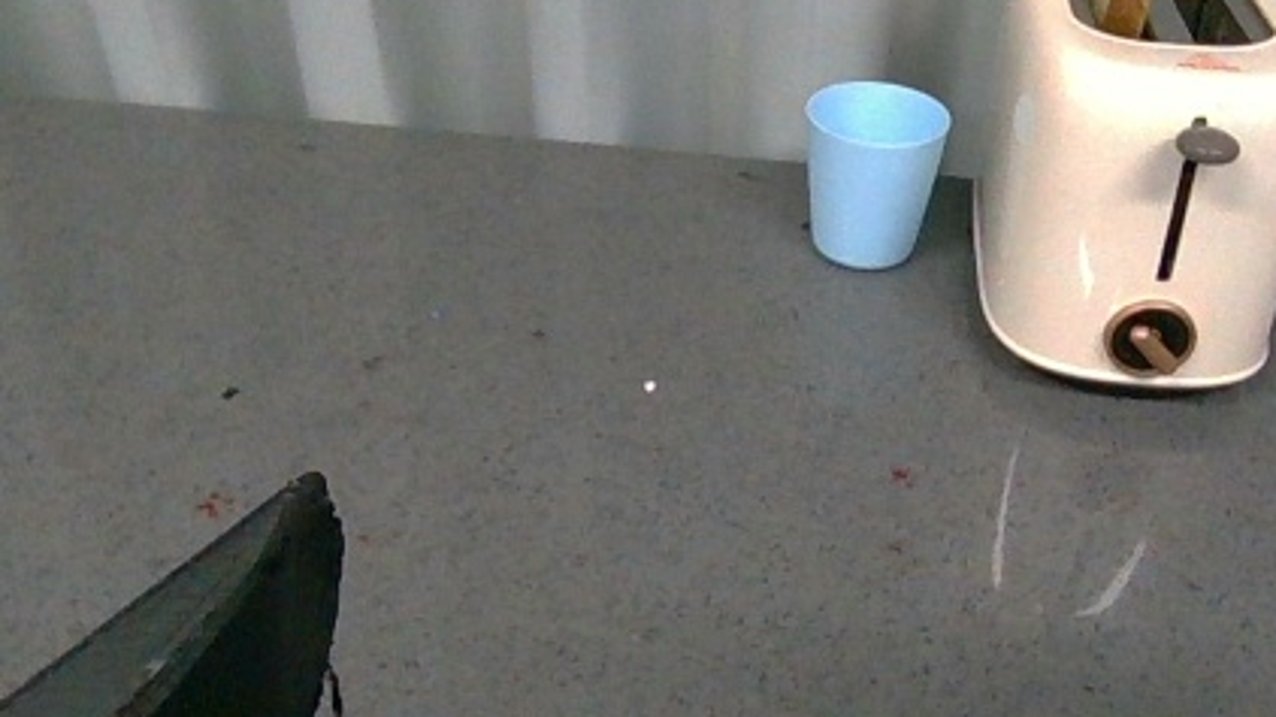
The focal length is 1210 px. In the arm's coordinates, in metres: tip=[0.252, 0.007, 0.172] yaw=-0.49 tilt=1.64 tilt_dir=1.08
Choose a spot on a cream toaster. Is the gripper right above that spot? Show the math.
Cream toaster: pixel (1153, 158)
Going straight down, the gripper lands: below the picture
Gap right in the picture ≈ 0.171 m
Gap up in the picture ≈ 0.381 m
Picture right, in the arm's axes = (cos(yaw), sin(yaw)) = (cos(-0.49), sin(-0.49)) = (0.882, -0.471)
Picture up, in the arm's axes = (-sin(yaw), cos(yaw)) = (0.471, 0.882)
Move = gap right × picture right + gap up × picture up = 0.171 × (0.882, -0.471) + 0.381 × (0.471, 0.882) = (0.330, 0.256) m
Target = tip + move = (0.252, 0.007) + (0.330, 0.256) = (0.582, 0.263) m
Length of the move = √(0.330² + 0.256²) = 0.418 m
Lined up (within 0.02 m)? 0.418 ≥ 0.02, so no
